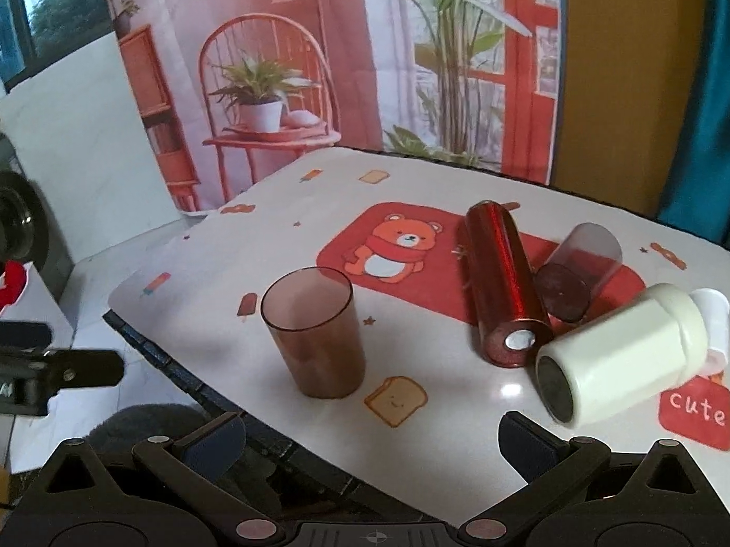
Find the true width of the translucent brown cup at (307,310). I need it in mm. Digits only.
59
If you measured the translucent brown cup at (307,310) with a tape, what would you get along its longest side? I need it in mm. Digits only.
103
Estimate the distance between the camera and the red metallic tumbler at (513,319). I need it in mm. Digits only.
280
